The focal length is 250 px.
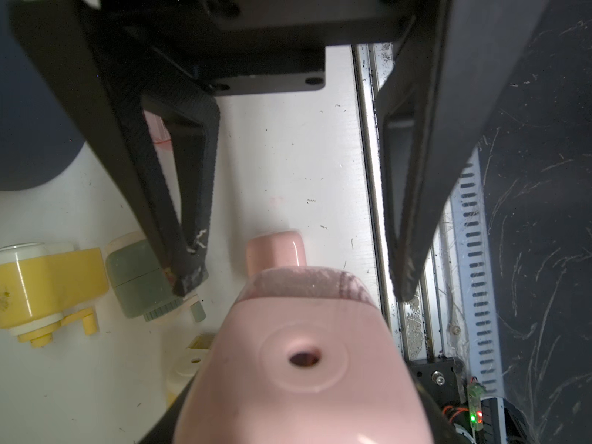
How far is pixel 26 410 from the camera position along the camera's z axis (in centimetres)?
30.0

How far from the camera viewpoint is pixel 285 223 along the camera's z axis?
11.50 inches

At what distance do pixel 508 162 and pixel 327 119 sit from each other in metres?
0.22

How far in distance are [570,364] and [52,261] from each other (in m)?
0.57

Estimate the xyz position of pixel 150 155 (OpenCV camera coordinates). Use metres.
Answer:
(-0.039, -0.017, 0.068)

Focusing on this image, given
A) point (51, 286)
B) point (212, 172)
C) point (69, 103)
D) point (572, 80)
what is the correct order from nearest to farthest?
1. point (69, 103)
2. point (212, 172)
3. point (51, 286)
4. point (572, 80)

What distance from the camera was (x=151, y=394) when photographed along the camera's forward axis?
0.974 feet

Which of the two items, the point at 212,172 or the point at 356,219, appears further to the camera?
the point at 356,219

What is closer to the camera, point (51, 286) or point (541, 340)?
point (51, 286)

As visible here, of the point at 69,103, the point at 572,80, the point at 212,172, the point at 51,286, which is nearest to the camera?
the point at 69,103

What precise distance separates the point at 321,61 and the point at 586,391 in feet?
1.52

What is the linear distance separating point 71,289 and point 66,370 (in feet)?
0.40

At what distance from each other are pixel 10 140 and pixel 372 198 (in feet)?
1.16

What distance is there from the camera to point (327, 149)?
29.0 cm

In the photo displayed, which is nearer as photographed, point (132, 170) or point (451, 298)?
point (132, 170)

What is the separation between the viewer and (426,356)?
0.29 m

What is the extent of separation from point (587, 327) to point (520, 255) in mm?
115

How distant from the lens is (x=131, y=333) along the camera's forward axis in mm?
296

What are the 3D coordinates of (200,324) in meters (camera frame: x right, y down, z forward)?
(-0.111, 0.113, 0.295)

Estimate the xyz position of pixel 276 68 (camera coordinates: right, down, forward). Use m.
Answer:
(-0.007, -0.051, 0.088)

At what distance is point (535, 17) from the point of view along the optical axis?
0.142 feet

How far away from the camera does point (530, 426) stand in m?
0.29

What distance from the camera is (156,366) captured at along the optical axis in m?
0.30
